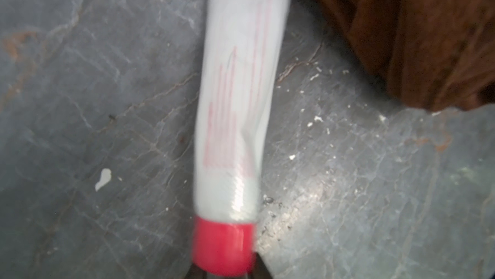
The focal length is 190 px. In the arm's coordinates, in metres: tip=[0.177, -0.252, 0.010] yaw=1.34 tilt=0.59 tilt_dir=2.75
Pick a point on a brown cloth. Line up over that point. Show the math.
Brown cloth: pixel (420, 32)
Where the gripper would land: (226, 260)
Offset right in the image ≈ 0.073 m
Offset up in the image ≈ 0.092 m
Image right, in the arm's axes = (cos(yaw), sin(yaw)) = (cos(1.34), sin(1.34)) = (0.229, 0.973)
Image up, in the arm's axes = (-sin(yaw), cos(yaw)) = (-0.973, 0.229)
Move = offset right * image right + offset up * image up = 0.073 * (0.229, 0.973) + 0.092 * (-0.973, 0.229) = (-0.073, 0.092) m
Goal = tip + move = (0.177, -0.252) + (-0.073, 0.092) = (0.104, -0.160) m
Length of the move = sqrt((-0.073)^2 + 0.092^2) = 0.117 m
Already lined up (within 0.02 m)? 0.117 >= 0.02, so no
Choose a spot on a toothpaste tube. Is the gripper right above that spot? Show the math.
Toothpaste tube: pixel (247, 12)
Where the gripper would land: (226, 260)
Offset right in the image ≈ 0.007 m
Offset up in the image ≈ 0.111 m
Image right, in the arm's axes = (cos(yaw), sin(yaw)) = (cos(1.34), sin(1.34)) = (0.229, 0.973)
Image up, in the arm's axes = (-sin(yaw), cos(yaw)) = (-0.973, 0.229)
Move = offset right * image right + offset up * image up = 0.007 * (0.229, 0.973) + 0.111 * (-0.973, 0.229) = (-0.106, 0.032) m
Goal = tip + move = (0.177, -0.252) + (-0.106, 0.032) = (0.071, -0.220) m
Length of the move = sqrt((-0.106)^2 + 0.032^2) = 0.111 m
Lined up (within 0.02 m)? 0.111 >= 0.02, so no
